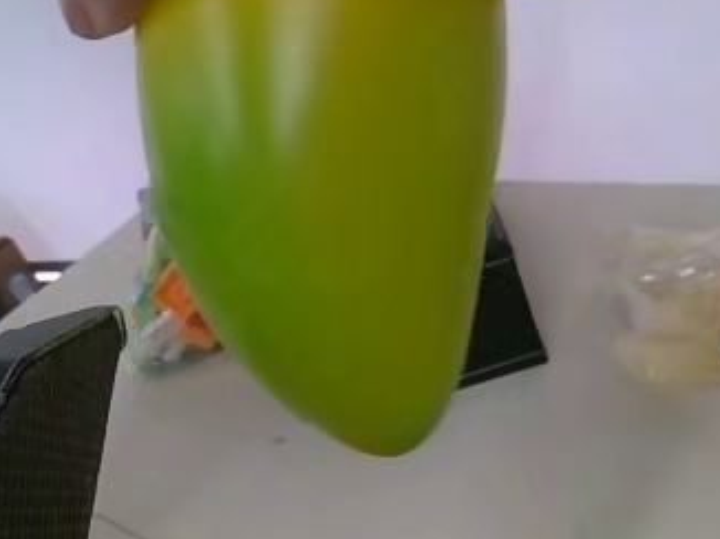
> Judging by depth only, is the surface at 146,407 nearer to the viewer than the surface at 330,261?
no
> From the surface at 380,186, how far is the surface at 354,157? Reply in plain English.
Straight-line distance, the surface at 380,186 to the surface at 354,157: 5 mm.
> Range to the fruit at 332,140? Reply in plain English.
Along the camera's viewing axis, the fruit at 332,140 is 105 mm out.
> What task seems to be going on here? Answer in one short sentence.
Someone seems to be holding a mango-shaped object up near the gripper.
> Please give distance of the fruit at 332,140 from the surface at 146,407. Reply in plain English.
As the crow flies, the fruit at 332,140 to the surface at 146,407 is 525 mm.
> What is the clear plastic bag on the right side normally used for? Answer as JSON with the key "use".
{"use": "holding or packaging items"}
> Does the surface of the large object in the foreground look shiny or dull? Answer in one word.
Shiny
